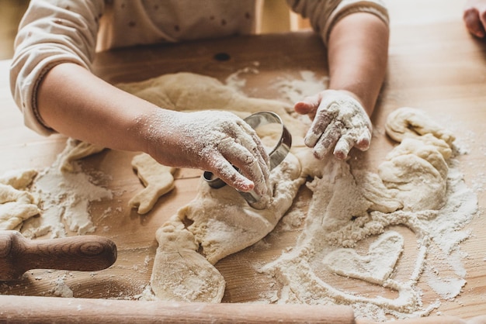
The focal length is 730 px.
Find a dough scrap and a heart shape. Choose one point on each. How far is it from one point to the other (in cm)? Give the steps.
Dough scrap: pixel (183, 267), depth ≈ 73.2 cm
Heart shape: pixel (369, 261), depth ≈ 74.1 cm
Offset across the image ≈ 18.8 cm
Depth offset = 74.1 - 73.2 = 0.9 cm
Distance = sqrt(offset across the image^2 + depth offset^2) = sqrt(18.8^2 + 0.9^2) = 18.8 cm
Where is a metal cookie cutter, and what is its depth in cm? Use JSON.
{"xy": [273, 153], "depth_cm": 78.4}
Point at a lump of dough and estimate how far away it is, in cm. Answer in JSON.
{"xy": [210, 98], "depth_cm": 88.1}
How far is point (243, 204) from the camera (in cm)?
77.7
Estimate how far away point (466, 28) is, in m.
0.994
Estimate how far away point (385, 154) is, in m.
0.832
